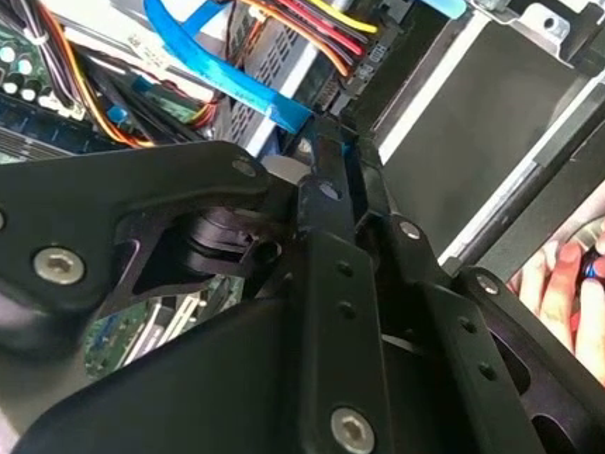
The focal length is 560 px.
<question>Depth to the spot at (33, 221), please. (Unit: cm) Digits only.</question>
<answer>7.7</answer>
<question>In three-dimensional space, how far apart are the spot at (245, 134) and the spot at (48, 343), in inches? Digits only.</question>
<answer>5.5</answer>
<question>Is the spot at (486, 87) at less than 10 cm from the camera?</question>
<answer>no</answer>
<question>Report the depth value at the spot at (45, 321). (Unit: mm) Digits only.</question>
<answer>69</answer>
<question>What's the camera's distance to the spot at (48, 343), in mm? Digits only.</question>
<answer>71</answer>
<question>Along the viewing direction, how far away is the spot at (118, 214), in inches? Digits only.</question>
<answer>3.4</answer>
